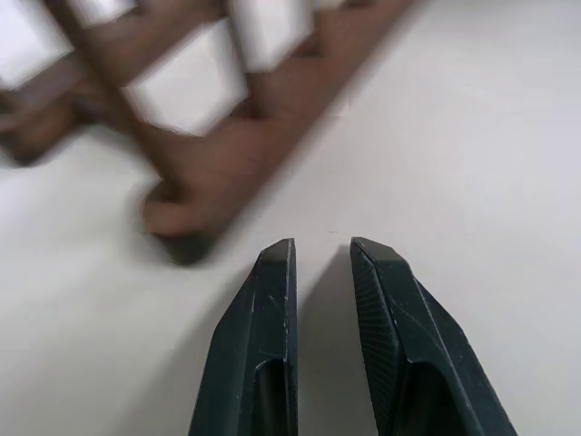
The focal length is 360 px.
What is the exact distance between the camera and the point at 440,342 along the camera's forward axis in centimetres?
6.2

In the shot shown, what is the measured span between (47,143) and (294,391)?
0.476 feet

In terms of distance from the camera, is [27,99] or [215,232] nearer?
[215,232]

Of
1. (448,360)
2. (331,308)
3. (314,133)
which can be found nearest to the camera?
(448,360)

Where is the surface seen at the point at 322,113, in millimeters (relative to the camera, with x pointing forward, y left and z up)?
(138, -12, 41)

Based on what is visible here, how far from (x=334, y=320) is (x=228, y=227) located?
0.042m

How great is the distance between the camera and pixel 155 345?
0.307 feet

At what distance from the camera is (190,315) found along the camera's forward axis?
0.321ft

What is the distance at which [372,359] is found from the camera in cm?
7.3

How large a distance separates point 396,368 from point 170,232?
65 millimetres

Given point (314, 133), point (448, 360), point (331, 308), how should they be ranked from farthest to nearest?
point (314, 133), point (331, 308), point (448, 360)

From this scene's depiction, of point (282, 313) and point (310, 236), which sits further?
point (310, 236)

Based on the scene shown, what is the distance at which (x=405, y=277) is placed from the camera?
0.239ft

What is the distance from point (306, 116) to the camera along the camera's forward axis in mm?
126

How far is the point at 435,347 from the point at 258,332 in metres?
0.031

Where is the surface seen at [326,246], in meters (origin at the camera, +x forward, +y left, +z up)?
(0.109, -0.011, -0.008)

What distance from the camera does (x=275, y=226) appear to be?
0.115 m

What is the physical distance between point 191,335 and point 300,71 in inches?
3.89

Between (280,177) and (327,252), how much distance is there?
3.5cm

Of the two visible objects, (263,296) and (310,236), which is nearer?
(263,296)

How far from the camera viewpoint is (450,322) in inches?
2.59

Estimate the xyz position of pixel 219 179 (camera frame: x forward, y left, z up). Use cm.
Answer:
(9.9, 2.0, 1.1)

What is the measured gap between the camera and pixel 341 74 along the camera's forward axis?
0.451ft
